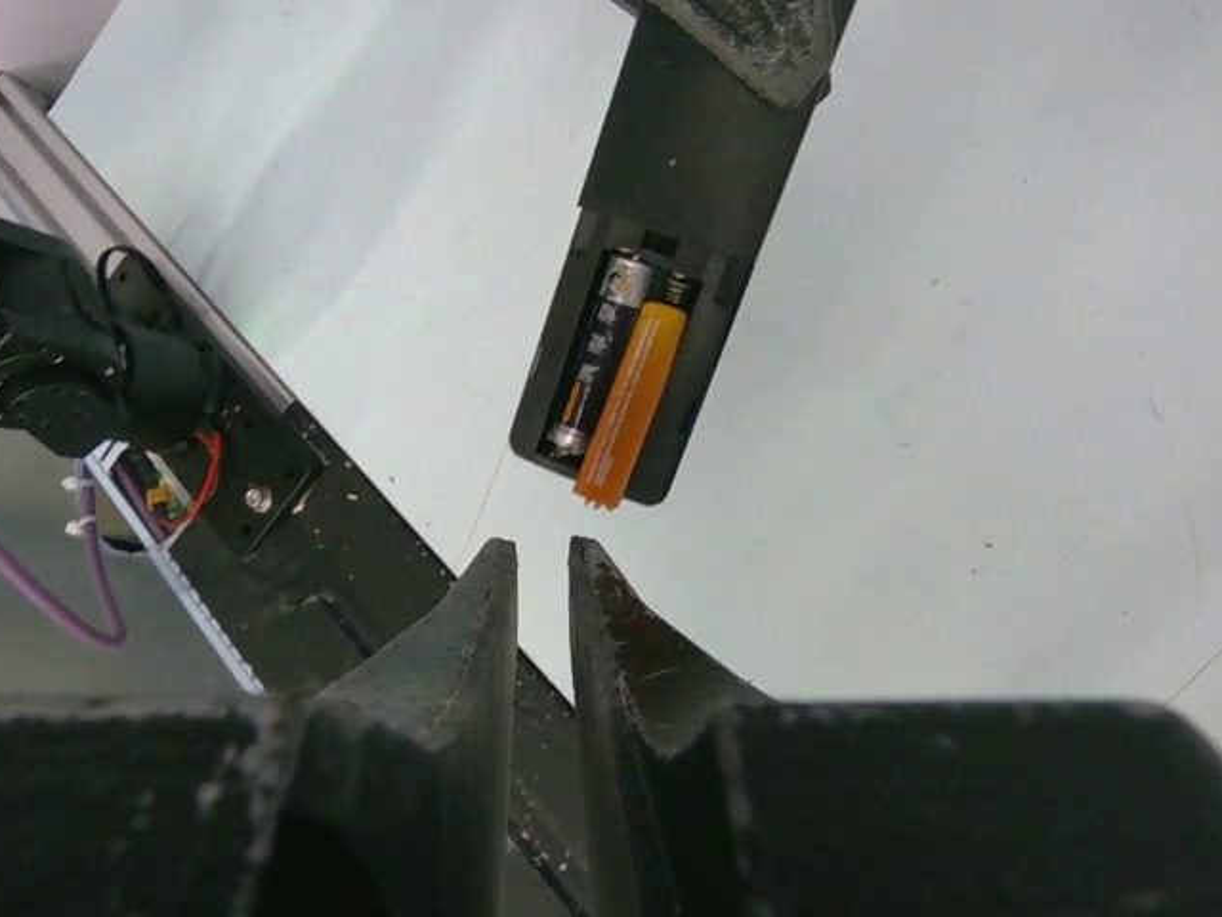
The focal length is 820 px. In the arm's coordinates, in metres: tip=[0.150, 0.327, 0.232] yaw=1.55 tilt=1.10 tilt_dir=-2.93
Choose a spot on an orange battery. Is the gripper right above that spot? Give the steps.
Orange battery: at (631, 402)
Where the gripper would land: (753, 579)
Offset right in the picture ≈ 0.010 m (measured parallel to the ground, though from here the point appears left of the landing spot)
Offset up in the picture ≈ 0.032 m
Picture right, in the arm's axes = (cos(yaw), sin(yaw)) = (cos(1.55), sin(1.55)) = (0.021, 1.000)
Picture up, in the arm's axes = (-sin(yaw), cos(yaw)) = (-1.000, 0.021)
Move = offset right × picture right + offset up × picture up = 0.010 × (0.021, 1.000) + 0.032 × (-1.000, 0.021) = (-0.032, 0.011) m
Target = tip + move = (0.150, 0.327) + (-0.032, 0.011) = (0.118, 0.338) m
Distance to move = √((-0.032)² + 0.011²) = 0.034 m
Lined up (within 0.02 m)? 0.034 ≥ 0.02, so no
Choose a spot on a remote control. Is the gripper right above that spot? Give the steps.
Remote control: at (678, 211)
Where the gripper would land: (753, 579)
Offset right in the picture ≈ 0.024 m (measured parallel to the ground, though from here the point appears left of the landing spot)
Offset up in the picture ≈ 0.067 m
Picture right, in the arm's axes = (cos(yaw), sin(yaw)) = (cos(1.55), sin(1.55)) = (0.021, 1.000)
Picture up, in the arm's axes = (-sin(yaw), cos(yaw)) = (-1.000, 0.021)
Move = offset right × picture right + offset up × picture up = 0.024 × (0.021, 1.000) + 0.067 × (-1.000, 0.021) = (-0.066, 0.025) m
Target = tip + move = (0.150, 0.327) + (-0.066, 0.025) = (0.084, 0.352) m
Distance to move = √((-0.066)² + 0.025²) = 0.071 m
Lined up (within 0.02 m)? 0.071 ≥ 0.02, so no
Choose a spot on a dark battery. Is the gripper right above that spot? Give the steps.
Dark battery: at (598, 363)
Where the gripper would land: (753, 579)
Offset right in the picture ≈ 0.003 m
Offset up in the picture ≈ 0.041 m
Picture right, in the arm's axes = (cos(yaw), sin(yaw)) = (cos(1.55), sin(1.55)) = (0.021, 1.000)
Picture up, in the arm's axes = (-sin(yaw), cos(yaw)) = (-1.000, 0.021)
Move = offset right × picture right + offset up × picture up = 0.003 × (0.021, 1.000) + 0.041 × (-1.000, 0.021) = (-0.041, 0.004) m
Target = tip + move = (0.150, 0.327) + (-0.041, 0.004) = (0.109, 0.331) m
Distance to move = √((-0.041)² + 0.004²) = 0.041 m
Lined up (within 0.02 m)? 0.041 ≥ 0.02, so no
